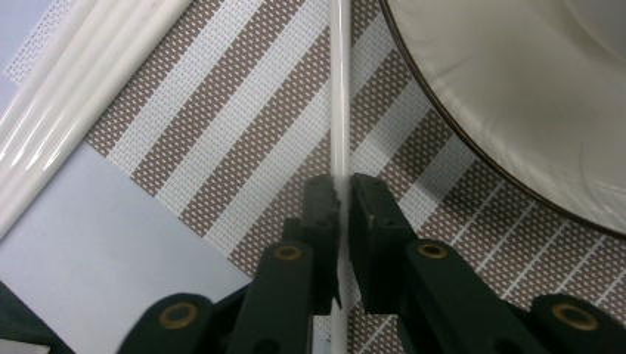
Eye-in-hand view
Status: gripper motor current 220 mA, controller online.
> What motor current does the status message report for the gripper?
The reported gripper motor current is 220 mA.
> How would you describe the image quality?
Slightly soft and grainy
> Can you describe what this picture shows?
A black two-fingered gripper is closed around a thin white stick above a striped woven mat, with a dark-rimmed dish and more white sticks nearby.
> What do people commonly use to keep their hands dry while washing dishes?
Rubber gloves
> How far is the point at (x=340, y=89) from where the picture was taken? Roughly is fine. Reply in plain English.
Somewhere near 107 millimeters.
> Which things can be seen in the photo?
Gripper, white sticks, striped mat, dark-rimmed dish
